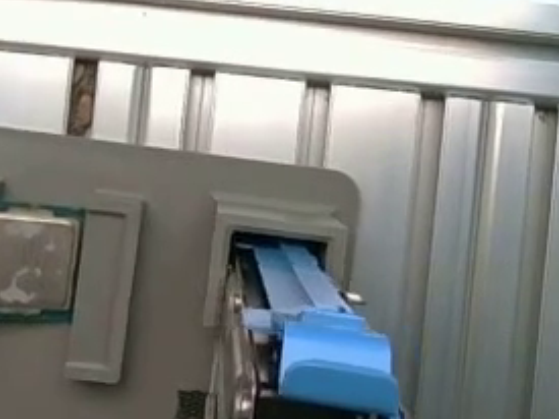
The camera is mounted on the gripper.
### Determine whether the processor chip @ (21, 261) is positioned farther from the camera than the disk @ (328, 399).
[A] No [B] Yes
B

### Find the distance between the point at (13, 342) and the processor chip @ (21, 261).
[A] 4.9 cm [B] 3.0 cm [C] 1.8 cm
B

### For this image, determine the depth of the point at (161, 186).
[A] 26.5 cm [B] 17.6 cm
A

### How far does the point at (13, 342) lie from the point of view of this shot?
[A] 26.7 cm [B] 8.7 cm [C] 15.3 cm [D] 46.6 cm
A

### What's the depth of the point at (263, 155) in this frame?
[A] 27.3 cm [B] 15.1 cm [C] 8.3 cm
A

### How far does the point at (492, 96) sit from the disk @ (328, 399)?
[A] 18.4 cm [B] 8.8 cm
A

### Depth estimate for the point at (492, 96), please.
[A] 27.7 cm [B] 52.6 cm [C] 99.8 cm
A

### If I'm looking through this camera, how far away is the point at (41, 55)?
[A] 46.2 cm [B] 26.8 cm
B

